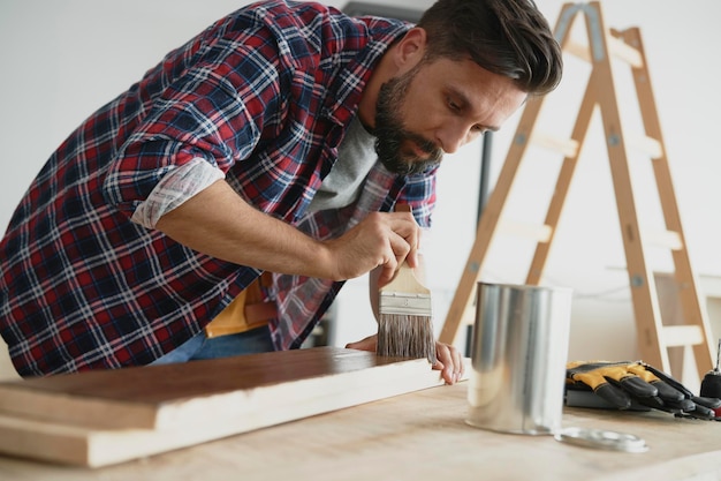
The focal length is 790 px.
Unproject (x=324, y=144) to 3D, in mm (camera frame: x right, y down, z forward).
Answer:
(-71, -188, 1545)

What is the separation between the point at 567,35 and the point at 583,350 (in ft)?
5.02

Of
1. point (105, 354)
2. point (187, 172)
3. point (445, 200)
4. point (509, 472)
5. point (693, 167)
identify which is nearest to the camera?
point (509, 472)

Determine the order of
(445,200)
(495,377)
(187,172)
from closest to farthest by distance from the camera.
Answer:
(495,377), (187,172), (445,200)

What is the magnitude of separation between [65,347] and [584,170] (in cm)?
271

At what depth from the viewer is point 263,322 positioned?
183 cm

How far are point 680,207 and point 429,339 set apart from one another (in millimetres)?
1875

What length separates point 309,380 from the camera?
890 mm

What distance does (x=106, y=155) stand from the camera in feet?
4.89

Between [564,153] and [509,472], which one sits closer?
[509,472]

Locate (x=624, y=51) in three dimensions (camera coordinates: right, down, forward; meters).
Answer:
(0.93, -0.67, 2.78)

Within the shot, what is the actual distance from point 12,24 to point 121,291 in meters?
2.45

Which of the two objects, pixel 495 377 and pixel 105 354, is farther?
pixel 105 354

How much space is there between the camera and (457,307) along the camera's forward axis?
2693mm

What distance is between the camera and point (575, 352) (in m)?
3.67

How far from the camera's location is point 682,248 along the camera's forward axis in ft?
9.16

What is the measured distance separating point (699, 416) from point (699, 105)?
2682mm

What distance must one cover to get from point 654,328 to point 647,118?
83cm

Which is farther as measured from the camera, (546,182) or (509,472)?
(546,182)

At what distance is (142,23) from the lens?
3.69 metres

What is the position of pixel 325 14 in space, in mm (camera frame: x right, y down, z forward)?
(-67, -429, 1493)

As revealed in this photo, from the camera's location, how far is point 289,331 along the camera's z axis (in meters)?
1.85

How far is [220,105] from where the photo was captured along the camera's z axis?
1284 mm
